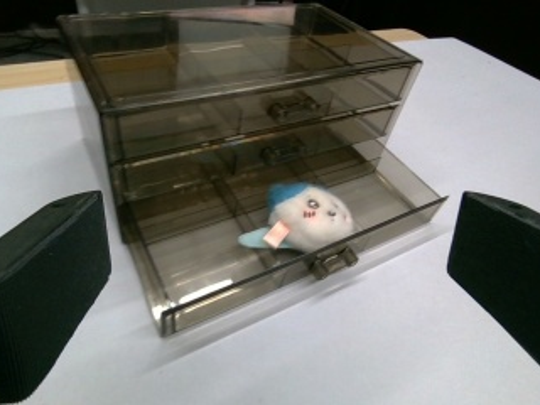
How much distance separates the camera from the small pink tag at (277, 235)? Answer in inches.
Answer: About 8.9 in from the camera.
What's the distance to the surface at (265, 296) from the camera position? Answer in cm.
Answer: It's roughly 23.3 cm from the lens.
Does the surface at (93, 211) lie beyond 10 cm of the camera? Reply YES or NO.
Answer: NO
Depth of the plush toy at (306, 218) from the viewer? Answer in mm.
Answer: I'd estimate 232 mm.
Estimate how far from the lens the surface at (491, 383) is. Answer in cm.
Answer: About 21.6 cm from the camera.
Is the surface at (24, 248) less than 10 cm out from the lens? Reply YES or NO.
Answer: YES
